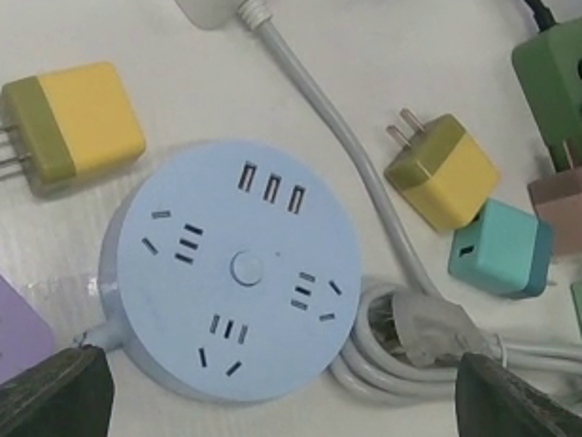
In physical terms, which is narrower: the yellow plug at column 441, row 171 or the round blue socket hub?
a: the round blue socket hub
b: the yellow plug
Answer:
b: the yellow plug
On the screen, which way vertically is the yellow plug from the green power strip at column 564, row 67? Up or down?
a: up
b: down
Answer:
b: down
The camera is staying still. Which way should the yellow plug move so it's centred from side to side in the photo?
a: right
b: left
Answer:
b: left
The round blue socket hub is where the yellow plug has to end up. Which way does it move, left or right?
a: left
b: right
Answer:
a: left
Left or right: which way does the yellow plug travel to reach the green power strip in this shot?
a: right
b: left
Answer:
a: right
